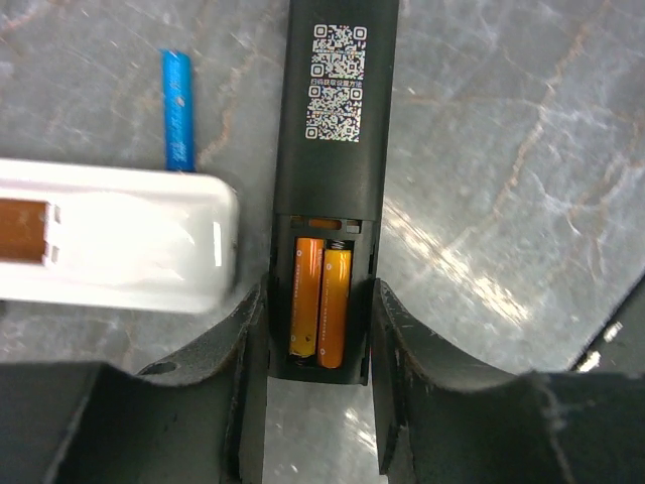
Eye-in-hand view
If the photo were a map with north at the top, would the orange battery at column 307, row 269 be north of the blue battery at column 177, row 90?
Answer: No
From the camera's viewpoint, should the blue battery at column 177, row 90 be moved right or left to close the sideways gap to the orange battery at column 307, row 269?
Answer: Right
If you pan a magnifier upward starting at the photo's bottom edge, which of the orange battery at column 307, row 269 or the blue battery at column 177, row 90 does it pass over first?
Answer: The orange battery
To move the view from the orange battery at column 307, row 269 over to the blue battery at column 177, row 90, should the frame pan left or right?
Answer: Left
